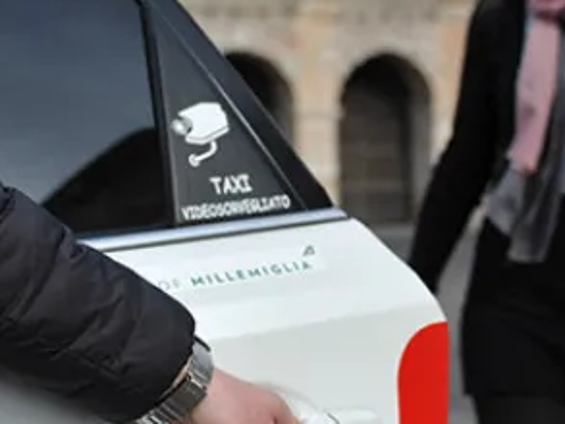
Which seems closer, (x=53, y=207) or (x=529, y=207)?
(x=53, y=207)

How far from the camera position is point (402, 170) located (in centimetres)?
1970

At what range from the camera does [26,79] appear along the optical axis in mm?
1616

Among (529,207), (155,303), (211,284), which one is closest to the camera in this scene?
(155,303)

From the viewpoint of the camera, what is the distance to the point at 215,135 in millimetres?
1672

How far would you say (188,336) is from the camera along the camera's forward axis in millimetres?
1298

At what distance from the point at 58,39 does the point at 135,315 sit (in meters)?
0.54

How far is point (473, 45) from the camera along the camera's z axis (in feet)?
8.96

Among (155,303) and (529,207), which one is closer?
(155,303)

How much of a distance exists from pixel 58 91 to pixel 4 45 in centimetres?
9

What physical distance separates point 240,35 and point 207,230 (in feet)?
50.7

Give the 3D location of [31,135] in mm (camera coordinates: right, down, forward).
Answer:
(-327, -99, 1596)

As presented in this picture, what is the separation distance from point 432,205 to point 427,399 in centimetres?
118

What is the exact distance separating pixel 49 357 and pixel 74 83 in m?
0.55

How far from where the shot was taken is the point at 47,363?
1206 millimetres

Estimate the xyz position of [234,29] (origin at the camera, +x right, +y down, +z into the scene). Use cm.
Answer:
(-66, -248, 1682)

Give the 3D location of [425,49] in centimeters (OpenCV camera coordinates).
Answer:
(216, -247, 1884)

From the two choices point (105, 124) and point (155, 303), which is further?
point (105, 124)

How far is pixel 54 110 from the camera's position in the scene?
162cm

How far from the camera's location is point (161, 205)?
1624 mm

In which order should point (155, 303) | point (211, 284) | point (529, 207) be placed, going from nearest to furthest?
1. point (155, 303)
2. point (211, 284)
3. point (529, 207)

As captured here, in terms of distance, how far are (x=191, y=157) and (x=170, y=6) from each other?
22 cm

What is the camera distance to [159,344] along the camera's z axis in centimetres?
126
